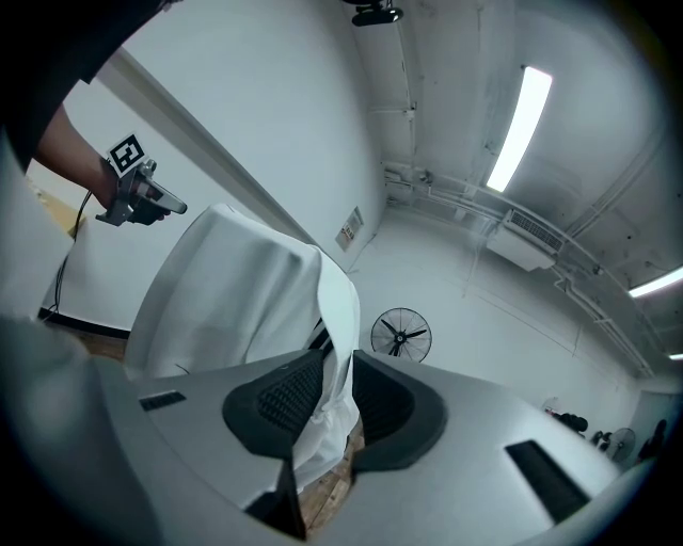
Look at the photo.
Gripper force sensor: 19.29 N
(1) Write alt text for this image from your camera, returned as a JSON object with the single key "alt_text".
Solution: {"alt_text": "Wide-angle view from a gripper with dark pads holding white fabric in a white-walled room, with a person's arm and another device at left."}
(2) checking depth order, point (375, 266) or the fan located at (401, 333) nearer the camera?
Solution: The fan located at (401, 333)
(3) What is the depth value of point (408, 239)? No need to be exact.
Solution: Around 262 cm
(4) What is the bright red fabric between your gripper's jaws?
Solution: The fabric between my jaws is white, not red.
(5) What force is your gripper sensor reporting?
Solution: 19.29 N
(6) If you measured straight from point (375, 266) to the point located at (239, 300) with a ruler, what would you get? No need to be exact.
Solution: Around 264 cm
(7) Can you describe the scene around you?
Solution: My gripper's dark, textured pads are on either side of a piece of white fabric, which is raised up in front of me. On the left, a person's arm reaches in with a device carrying a square black-and-white marker. Behind is a room with white walls, a black fan, and long bright lights and pipes overhead.
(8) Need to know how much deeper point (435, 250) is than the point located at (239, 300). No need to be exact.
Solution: Around 229 cm
